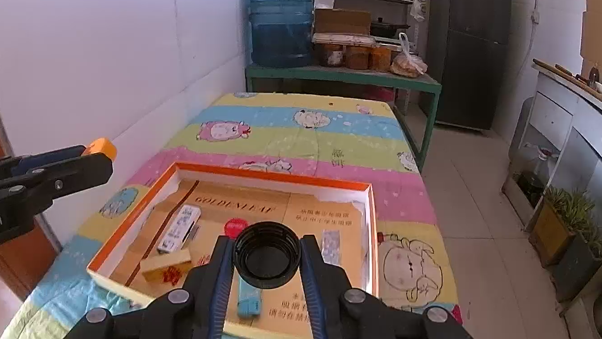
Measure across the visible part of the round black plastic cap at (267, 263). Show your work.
True size ~ 3.1 cm
Edge pixels: (267, 221), (267, 289)
Size in the image = 289 - 221 = 68 px
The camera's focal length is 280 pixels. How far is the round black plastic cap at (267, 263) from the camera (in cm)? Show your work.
Depth = focal length * true size / size in the image = 280 * 3.1 / 68 = 12.8 cm
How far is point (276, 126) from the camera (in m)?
0.600
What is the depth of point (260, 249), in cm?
12.6
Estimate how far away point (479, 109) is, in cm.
167.2
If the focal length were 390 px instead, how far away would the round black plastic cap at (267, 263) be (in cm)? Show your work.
Depth = focal length * true size / size in the image = 390 * 3.1 / 68 = 17.8 cm
